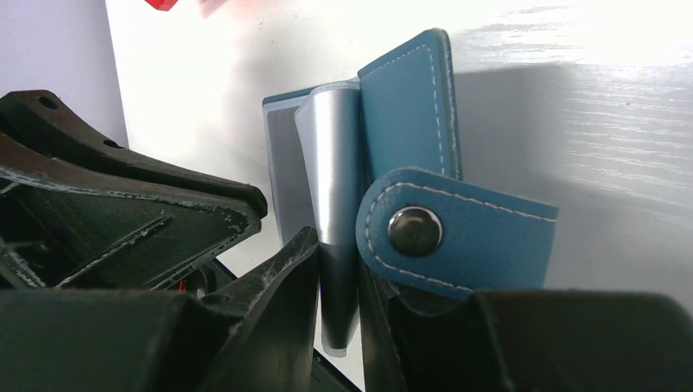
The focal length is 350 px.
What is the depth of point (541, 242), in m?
0.079
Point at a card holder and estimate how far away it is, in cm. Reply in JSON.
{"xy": [409, 106], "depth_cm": 10.2}
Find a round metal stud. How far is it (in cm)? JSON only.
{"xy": [415, 230], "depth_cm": 8.2}
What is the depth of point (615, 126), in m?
0.089
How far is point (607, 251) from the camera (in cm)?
9.5
